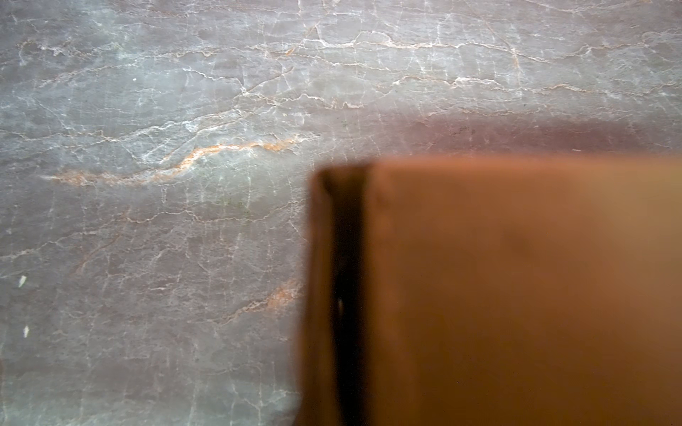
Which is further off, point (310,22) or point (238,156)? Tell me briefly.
Between point (310,22) and point (238,156), the object deeper in the scene is point (310,22).
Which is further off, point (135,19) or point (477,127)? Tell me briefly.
Between point (135,19) and point (477,127), the object deeper in the scene is point (135,19).
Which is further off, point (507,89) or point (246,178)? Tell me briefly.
Between point (507,89) and point (246,178), the object deeper in the scene is point (507,89).
